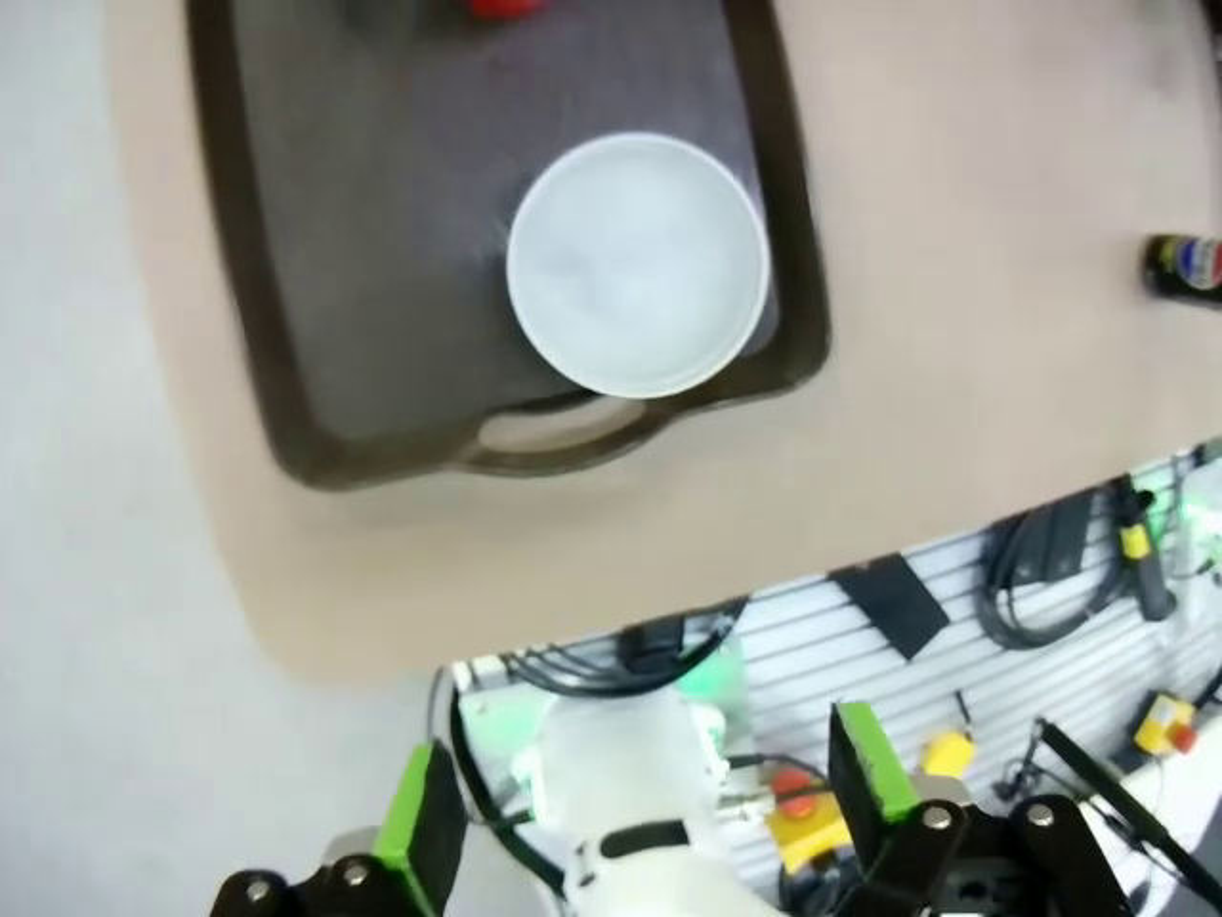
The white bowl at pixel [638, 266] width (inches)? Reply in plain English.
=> The span of the white bowl at pixel [638, 266] from edge to edge is 4.9 in.
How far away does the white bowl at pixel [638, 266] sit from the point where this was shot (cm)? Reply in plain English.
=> In this image, the depth of the white bowl at pixel [638, 266] is roughly 32.3 cm.
